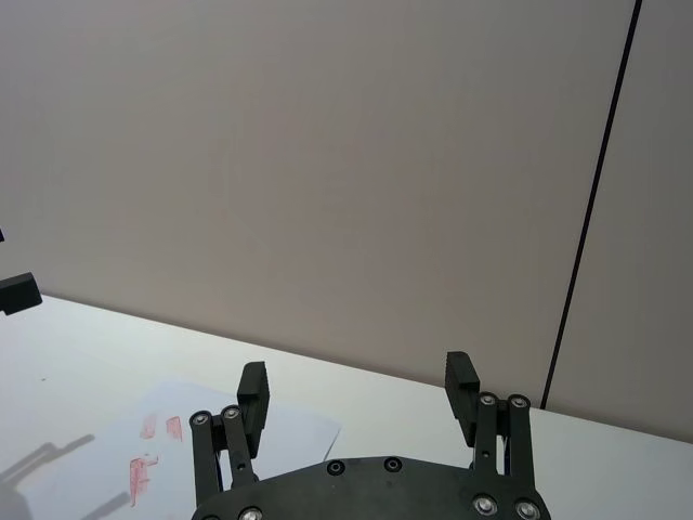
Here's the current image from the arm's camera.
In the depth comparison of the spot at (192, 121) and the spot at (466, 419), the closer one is the spot at (466, 419).
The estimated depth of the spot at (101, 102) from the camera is 49.0 centimeters.
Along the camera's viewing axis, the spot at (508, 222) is 36.9 centimeters out.
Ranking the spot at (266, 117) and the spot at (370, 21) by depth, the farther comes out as the spot at (266, 117).
